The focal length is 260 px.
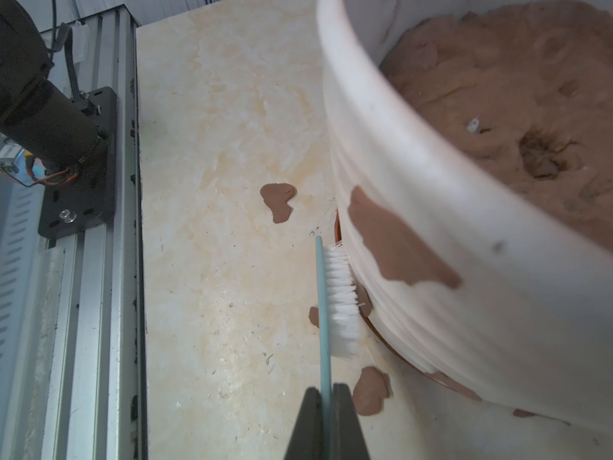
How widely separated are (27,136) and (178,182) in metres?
0.13

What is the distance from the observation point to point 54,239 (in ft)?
0.90

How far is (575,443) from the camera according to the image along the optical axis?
0.462 feet

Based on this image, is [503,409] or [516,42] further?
[503,409]

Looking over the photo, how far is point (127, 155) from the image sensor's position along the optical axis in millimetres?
317

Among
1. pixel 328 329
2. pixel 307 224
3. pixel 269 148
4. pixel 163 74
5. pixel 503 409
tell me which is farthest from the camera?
pixel 163 74

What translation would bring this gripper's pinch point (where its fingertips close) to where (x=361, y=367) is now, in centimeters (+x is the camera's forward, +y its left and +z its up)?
(8.6, -3.3, -3.8)

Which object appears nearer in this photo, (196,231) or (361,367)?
(361,367)

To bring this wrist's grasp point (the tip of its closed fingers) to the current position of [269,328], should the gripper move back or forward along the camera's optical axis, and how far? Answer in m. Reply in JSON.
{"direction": "forward", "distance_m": 0.109}

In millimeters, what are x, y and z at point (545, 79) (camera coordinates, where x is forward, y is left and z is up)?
(100, -96, 56)

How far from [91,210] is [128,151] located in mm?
82

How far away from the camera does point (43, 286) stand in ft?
0.83

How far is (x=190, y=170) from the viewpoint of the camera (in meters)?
0.29

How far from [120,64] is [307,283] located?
423mm

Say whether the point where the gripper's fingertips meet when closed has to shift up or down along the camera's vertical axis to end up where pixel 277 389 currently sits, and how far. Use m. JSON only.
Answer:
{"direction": "down", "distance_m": 0.053}

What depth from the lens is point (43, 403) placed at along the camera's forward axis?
0.683 feet

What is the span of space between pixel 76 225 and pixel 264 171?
0.625 ft

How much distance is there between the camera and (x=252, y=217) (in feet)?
0.82

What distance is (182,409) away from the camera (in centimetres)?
19.0

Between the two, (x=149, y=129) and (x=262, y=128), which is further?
(x=149, y=129)

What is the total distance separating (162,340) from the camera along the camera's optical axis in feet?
0.70

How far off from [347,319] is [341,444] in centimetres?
4.5

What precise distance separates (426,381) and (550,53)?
7.01 inches

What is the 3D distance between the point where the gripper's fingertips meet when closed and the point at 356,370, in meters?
0.10

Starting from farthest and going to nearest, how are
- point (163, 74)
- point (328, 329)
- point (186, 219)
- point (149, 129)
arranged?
1. point (163, 74)
2. point (149, 129)
3. point (186, 219)
4. point (328, 329)

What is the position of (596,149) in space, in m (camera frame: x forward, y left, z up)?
(0.085, -0.101, 0.026)

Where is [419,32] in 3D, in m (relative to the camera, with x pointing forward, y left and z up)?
(0.112, -0.049, 0.080)
